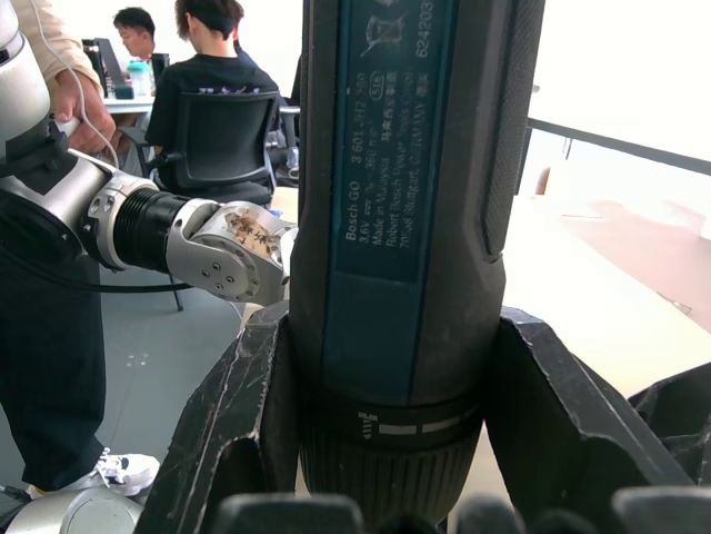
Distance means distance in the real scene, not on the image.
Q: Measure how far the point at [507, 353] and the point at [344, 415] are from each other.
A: That's roughly 1.2 in.
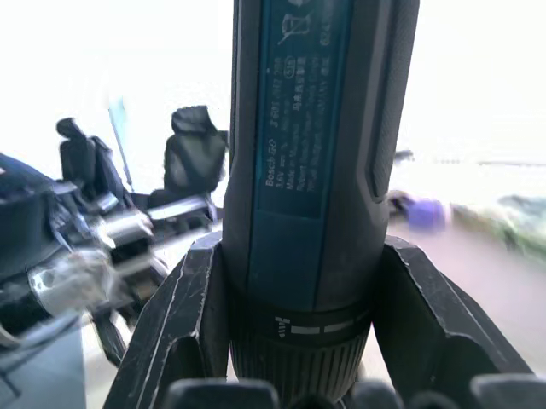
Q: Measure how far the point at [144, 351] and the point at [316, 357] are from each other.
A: That's roughly 1.5 in.
